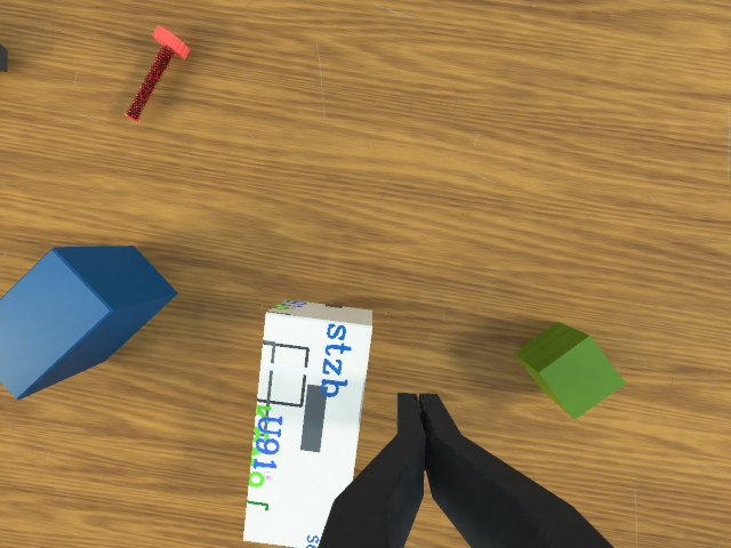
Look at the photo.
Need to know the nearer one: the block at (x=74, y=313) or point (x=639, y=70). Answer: block at (x=74, y=313)
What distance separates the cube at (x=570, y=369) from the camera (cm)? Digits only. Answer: 15.2
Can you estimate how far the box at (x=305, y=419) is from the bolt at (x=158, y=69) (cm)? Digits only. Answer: 16.9
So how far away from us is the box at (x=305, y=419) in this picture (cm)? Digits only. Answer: 14.8
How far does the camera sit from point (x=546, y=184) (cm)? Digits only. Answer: 17.1
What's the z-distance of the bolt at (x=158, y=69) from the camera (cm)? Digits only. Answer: 16.1
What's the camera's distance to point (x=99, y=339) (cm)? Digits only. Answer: 15.0
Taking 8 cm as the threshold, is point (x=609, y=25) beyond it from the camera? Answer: Yes.
